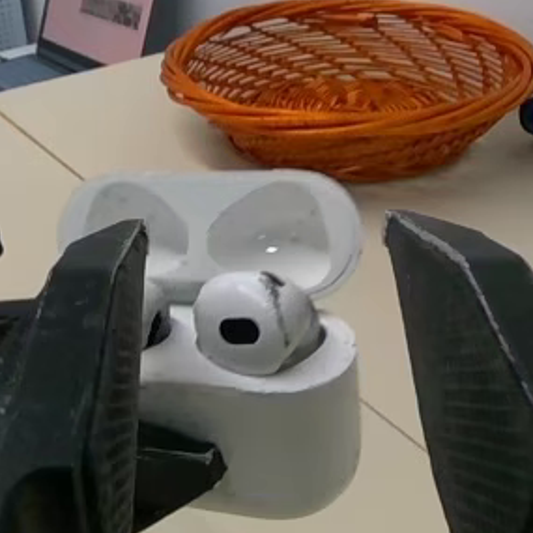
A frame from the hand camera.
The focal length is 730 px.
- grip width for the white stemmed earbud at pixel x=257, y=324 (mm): 19
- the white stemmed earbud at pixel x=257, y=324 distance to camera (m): 0.108
